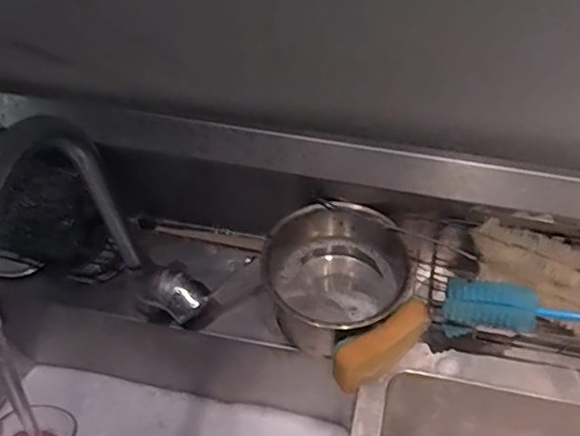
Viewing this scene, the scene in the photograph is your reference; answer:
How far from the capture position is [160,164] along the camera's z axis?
652 millimetres

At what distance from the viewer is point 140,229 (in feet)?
2.499

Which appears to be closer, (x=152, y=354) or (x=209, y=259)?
(x=209, y=259)

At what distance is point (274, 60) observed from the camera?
0.728 meters

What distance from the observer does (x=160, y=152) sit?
0.621 m

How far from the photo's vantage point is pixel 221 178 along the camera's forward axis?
791 mm

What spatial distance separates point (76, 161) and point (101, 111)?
237 mm

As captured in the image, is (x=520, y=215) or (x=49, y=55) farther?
(x=49, y=55)

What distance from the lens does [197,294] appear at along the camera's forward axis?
0.633 m

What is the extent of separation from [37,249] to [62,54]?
0.346 m

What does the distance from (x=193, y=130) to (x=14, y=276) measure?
0.986 ft

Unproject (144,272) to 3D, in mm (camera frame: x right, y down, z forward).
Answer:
(-155, 59, 627)

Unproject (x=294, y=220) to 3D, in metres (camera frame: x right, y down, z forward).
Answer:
(0.006, 0.004, 0.633)

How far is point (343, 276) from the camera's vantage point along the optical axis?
2.150 feet

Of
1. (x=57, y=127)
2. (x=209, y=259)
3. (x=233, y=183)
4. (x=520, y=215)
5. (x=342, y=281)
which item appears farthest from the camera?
(x=233, y=183)

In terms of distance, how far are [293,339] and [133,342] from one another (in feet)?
1.018

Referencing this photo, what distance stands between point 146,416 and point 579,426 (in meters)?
0.615

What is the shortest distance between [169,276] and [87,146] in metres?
0.189

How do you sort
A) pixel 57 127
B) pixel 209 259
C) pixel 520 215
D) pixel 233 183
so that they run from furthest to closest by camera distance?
1. pixel 233 183
2. pixel 209 259
3. pixel 520 215
4. pixel 57 127

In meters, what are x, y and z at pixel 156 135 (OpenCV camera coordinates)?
(-0.141, -0.086, 0.632)

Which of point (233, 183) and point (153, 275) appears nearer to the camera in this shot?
point (153, 275)

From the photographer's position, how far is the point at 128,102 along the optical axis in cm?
66.2

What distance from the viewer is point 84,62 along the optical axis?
0.950 m
